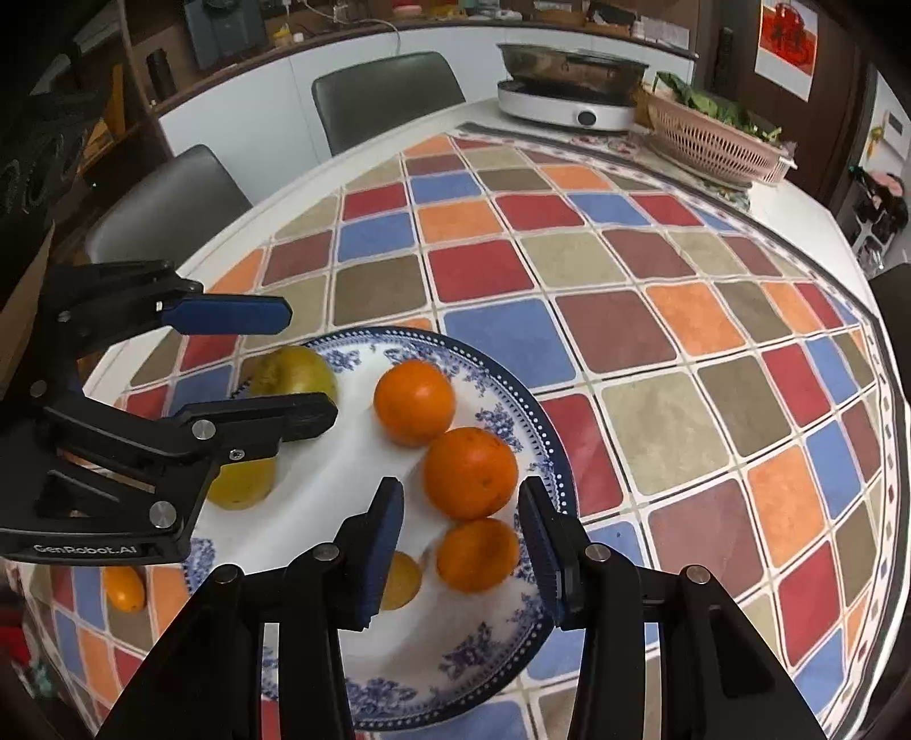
Q: How broad is the orange at (470, 466)?
A: 4.0 cm.
Q: I'd like the distance from the camera to the blue-rimmed white plate.
A: 11.9 cm.
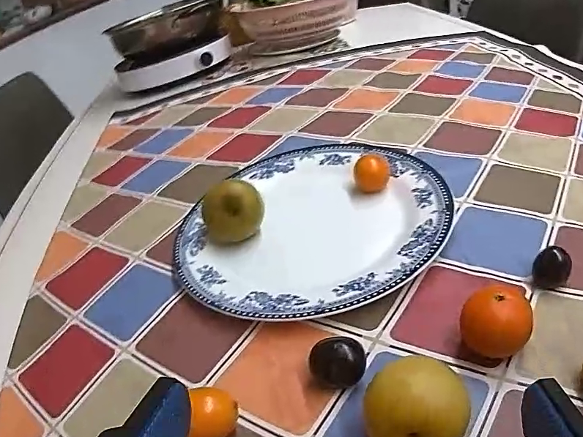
Q: How broad is the green-yellow fruit at (233, 203)?
A: 4.7 cm.
Q: I'd like the distance from the camera to the blue-rimmed white plate.
A: 32.6 cm.
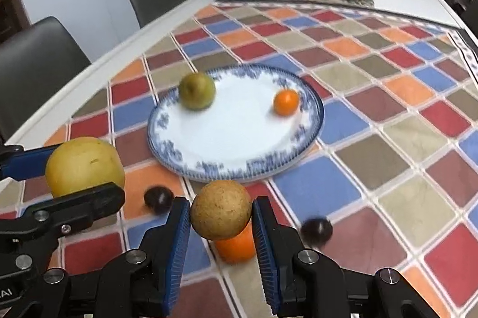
Q: How broad is the green pear at (197, 89)?
A: 4.8 cm.
Q: I'd like the distance from the camera to the green pear at (197, 89).
A: 34.8 cm.
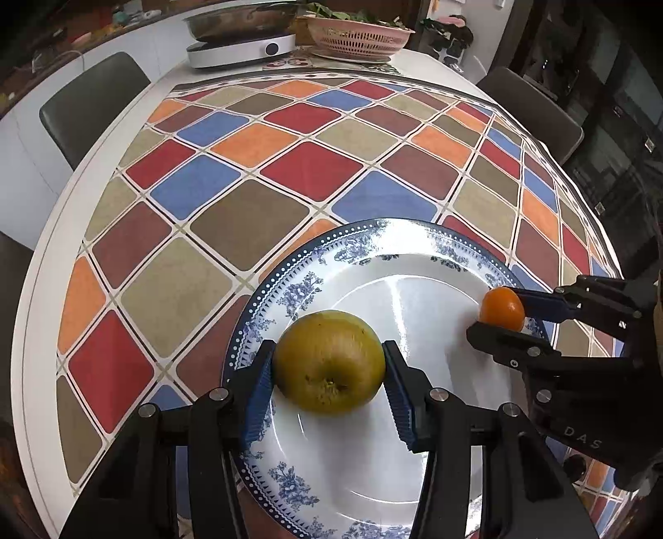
Q: How broad is the yellow-green fruit?
A: 4.4 cm.
Q: I'd like the distance from the camera to the yellow-green fruit.
A: 8.6 cm.
